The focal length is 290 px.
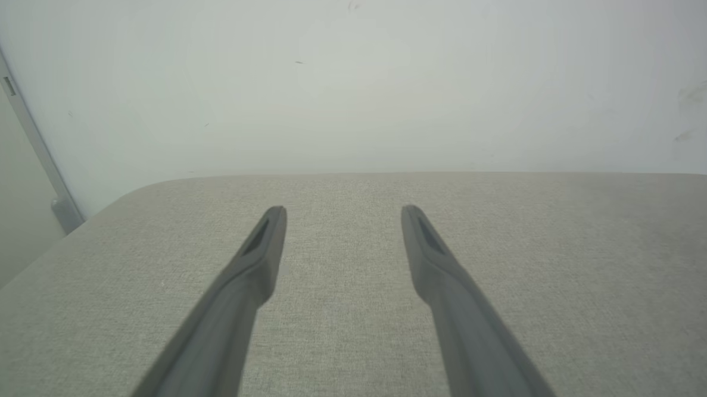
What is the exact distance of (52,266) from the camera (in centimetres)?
30.6

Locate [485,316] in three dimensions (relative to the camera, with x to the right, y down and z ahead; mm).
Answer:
(29, 26, 63)

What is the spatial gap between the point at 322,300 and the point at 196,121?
54.5cm

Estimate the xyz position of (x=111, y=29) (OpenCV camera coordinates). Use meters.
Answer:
(-0.463, -0.324, 0.529)

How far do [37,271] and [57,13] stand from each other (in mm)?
534

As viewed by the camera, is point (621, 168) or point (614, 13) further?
point (621, 168)

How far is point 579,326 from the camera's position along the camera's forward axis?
222 millimetres

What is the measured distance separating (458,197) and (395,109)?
27.8 cm

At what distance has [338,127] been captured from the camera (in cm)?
61.5

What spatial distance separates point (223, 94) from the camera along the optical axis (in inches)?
23.17

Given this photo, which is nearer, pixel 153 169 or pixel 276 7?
pixel 276 7

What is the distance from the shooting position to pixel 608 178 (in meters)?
0.448

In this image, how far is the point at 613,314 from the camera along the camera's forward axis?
229mm

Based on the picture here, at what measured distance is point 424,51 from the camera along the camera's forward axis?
0.541 meters

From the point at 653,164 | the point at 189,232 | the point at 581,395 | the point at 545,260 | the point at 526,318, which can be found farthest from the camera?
the point at 653,164

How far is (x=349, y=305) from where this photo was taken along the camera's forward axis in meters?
0.246

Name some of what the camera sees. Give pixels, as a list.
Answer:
- grey vertical frame strip (31, 131)

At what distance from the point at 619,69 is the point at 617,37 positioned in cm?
6.4
